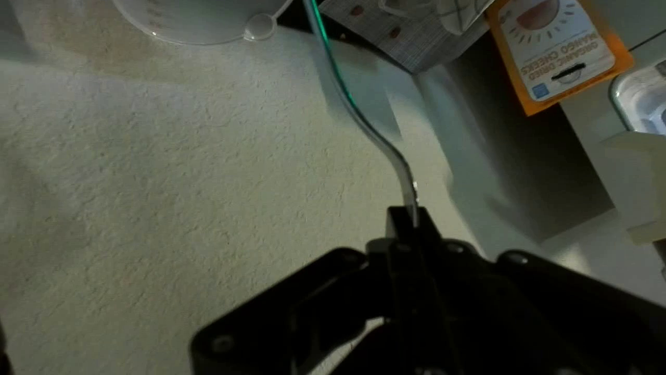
Q: What's the camera depth reading for the jar at pixel column 192, row 21? No need to be exact.
A: 11 in
Q: What's the camera depth reading for the spot at column 184, row 277? No need to be exact.
A: 11 in
Q: What's the camera depth reading for the spot at column 426, row 150? No need to be exact.
A: 24 in
Q: What's the camera depth reading for the spot at column 286, row 82? No need to be exact.
A: 18 in
Q: What's the camera depth reading for the spot at column 225, row 236? No need to be exact.
A: 13 in
Q: What's the camera depth reading for the spot at column 79, row 20? No need to be exact.
A: 13 in
